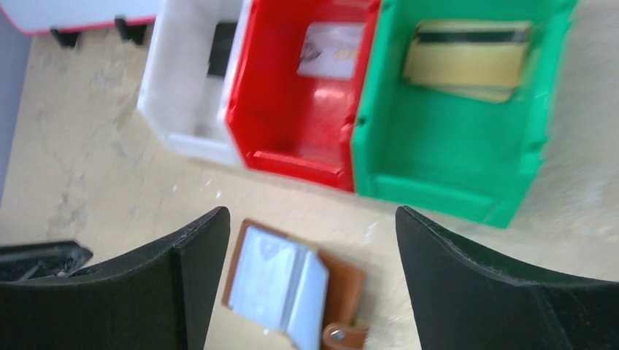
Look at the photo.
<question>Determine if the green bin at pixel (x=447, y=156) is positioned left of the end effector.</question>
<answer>nope</answer>
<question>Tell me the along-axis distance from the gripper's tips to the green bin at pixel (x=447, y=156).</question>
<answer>Around 11.3 cm forward.</answer>
